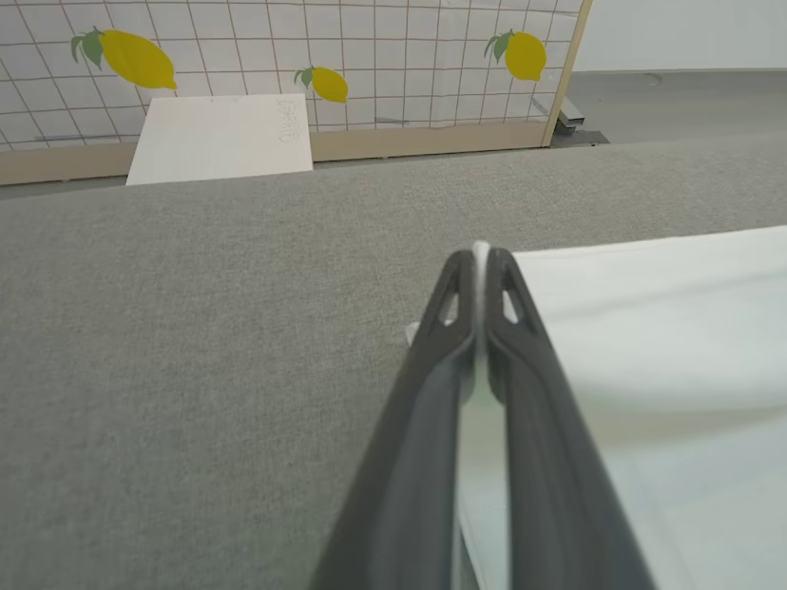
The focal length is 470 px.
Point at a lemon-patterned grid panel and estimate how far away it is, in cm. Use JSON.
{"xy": [237, 0], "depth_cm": 63.0}
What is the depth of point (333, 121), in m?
0.805
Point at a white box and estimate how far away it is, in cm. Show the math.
Pixel: (223, 136)
Edge pixels: (138, 141), (308, 129)
Apparent size = sqrt((308 - 138)**2 + (141 - 129)**2) = 170 px
True size ~ 22.6 cm
Depth = focal length * true size / apparent size = 470 * 22.6 / 170 = 62.5 cm
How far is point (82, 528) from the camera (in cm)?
15.4
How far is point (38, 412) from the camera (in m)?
0.180
